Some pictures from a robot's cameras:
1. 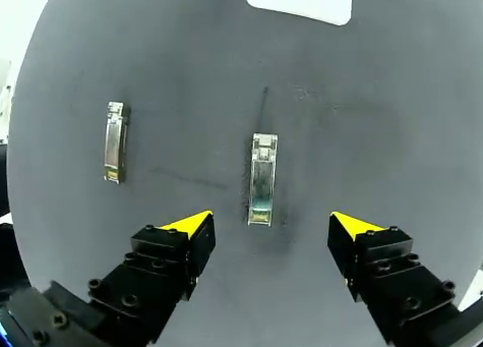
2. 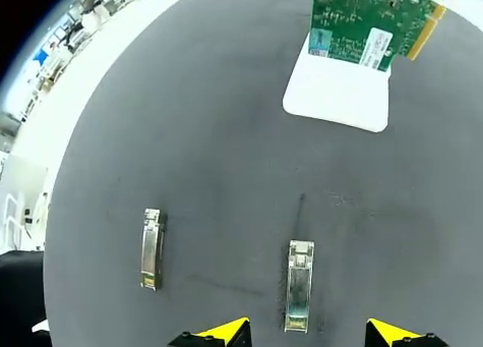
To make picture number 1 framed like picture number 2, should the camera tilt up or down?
up
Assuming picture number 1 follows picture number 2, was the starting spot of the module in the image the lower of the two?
yes
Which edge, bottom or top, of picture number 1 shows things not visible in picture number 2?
bottom
